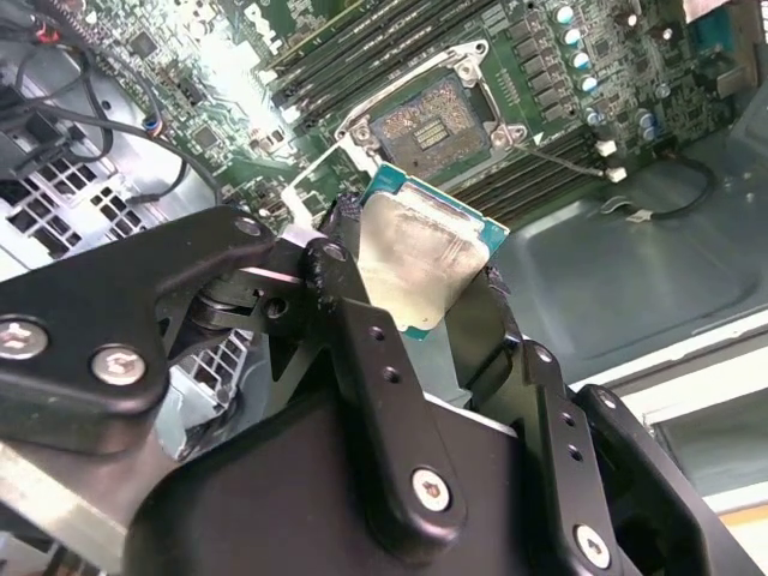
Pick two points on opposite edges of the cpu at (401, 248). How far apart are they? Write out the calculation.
True span ~ 4.0 cm
Edge pixels: (359, 224), (465, 286)
Span in the image = sqrt((465 - 359)**2 + (286 - 224)**2) = 123 px
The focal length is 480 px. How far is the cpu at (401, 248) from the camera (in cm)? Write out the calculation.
Distance from the camera = focal length * true span / span in the image = 480 * 4.0 / 123 = 15.6 cm
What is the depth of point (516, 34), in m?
0.258
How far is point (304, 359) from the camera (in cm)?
9.7
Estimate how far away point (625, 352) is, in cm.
21.7
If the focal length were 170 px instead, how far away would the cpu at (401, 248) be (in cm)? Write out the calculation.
Distance from the camera = focal length * true span / span in the image = 170 * 4.0 / 123 = 5.5 cm
